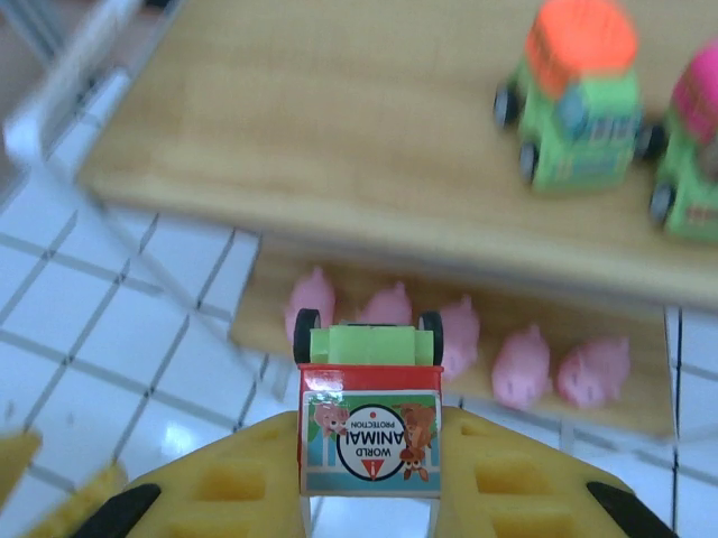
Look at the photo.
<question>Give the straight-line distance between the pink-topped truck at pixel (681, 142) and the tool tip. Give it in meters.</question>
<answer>0.123</answer>
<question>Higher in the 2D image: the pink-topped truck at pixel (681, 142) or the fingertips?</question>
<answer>the pink-topped truck at pixel (681, 142)</answer>
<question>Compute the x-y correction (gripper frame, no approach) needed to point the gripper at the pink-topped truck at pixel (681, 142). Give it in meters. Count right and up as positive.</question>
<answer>0.092, 0.049</answer>
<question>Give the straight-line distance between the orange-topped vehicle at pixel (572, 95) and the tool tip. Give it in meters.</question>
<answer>0.103</answer>
